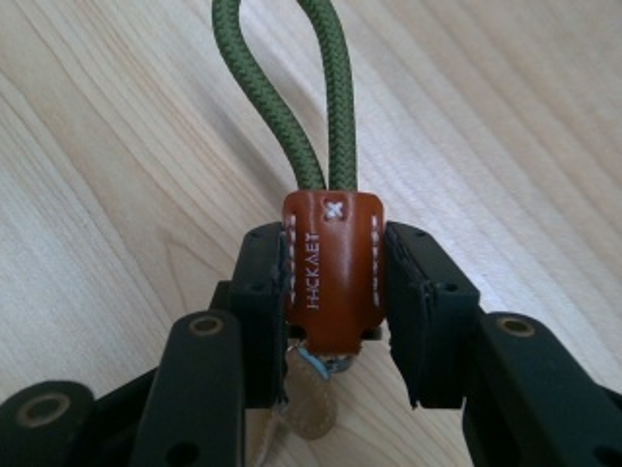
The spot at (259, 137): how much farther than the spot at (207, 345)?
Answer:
8.0 cm
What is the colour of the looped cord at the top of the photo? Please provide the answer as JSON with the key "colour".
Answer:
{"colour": "green"}
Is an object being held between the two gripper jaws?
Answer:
Yes, it is.
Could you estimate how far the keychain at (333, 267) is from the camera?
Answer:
9.6 cm
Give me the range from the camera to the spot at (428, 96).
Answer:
14.8 cm
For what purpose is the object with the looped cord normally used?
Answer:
It is normally used as a keychain or strap for holding and carrying keys or small items.
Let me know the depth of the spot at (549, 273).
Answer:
14.5 cm
